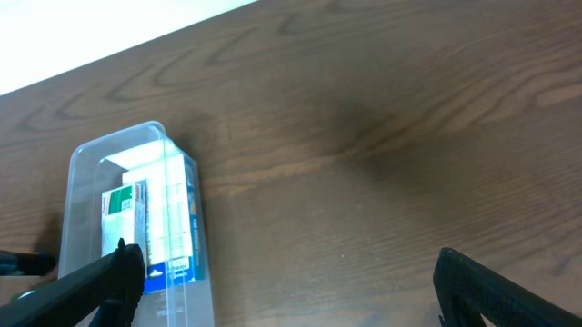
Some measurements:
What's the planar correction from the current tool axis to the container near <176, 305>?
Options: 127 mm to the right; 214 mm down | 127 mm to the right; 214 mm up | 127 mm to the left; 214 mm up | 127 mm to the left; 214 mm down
127 mm to the left; 214 mm down
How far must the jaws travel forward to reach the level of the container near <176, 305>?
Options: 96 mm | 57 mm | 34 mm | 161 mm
161 mm
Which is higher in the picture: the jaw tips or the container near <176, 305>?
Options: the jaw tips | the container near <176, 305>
the jaw tips
